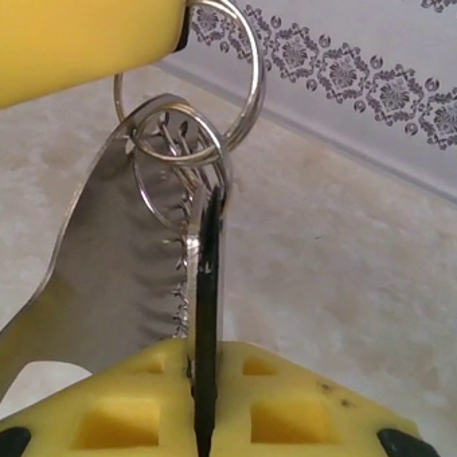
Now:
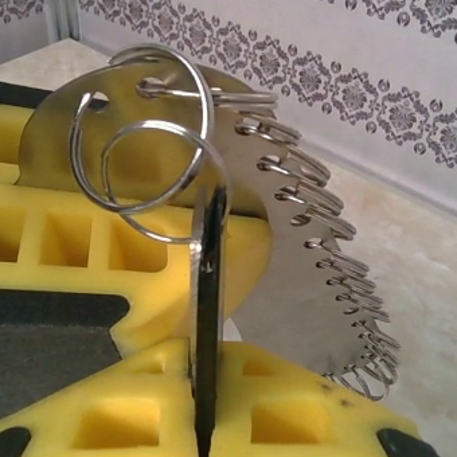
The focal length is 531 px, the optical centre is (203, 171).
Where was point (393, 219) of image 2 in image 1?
[333, 178]
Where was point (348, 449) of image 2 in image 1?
on the gripper
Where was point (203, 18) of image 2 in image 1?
out of view
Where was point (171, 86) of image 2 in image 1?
moved
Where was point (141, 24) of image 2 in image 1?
out of view
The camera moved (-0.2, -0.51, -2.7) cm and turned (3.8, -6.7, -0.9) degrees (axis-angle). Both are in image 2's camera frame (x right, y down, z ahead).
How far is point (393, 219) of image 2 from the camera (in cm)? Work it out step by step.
In image 1: (333, 178)
Lens distortion: small
Without the rotation = (333, 178) rotated by (-3.8, 6.7, 0.9) degrees = (401, 217)
Shift in x = 401 - 393 = 8 px, too small to triangulate
Estimated depth: about 56.0 cm
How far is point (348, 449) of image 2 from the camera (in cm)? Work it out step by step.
In image 1: it moves with the camera, so can't triangulate
Estimated depth: about 6.0 cm
